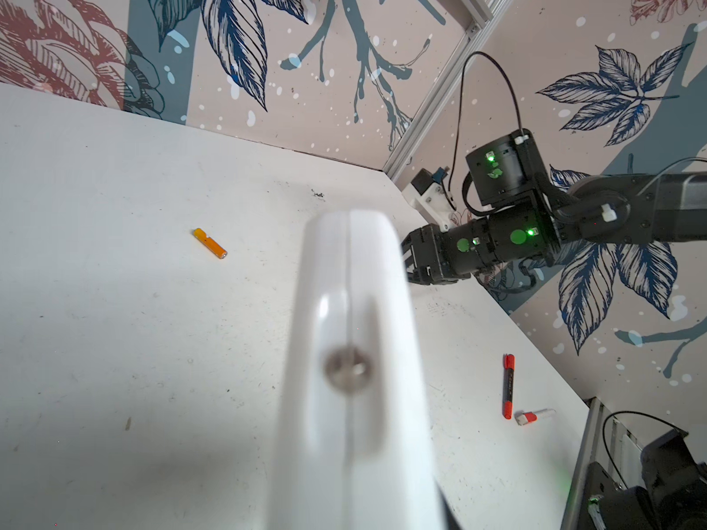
Measured in 3D, the distance from the spot at pixel (99,512) to the spot at pixel (560,330) is 767mm.
Relative to the camera, the spot at pixel (560,330) sits at a depth of 650mm.
Comparing how far the spot at pixel (366,81) and the spot at pixel (71,398) are from the camera, the nearer is the spot at pixel (71,398).
Seen from the camera, the spot at pixel (579,392) lies further off than the spot at pixel (45,432) by about 446mm.
Between the spot at pixel (251,62) and the spot at pixel (99,512), the more distant from the lens is the spot at pixel (251,62).
The spot at pixel (45,432) and the spot at pixel (366,81) sit about 727mm from each other.
The spot at pixel (251,62) lies at a distance from the spot at pixel (579,392) of about 903mm.
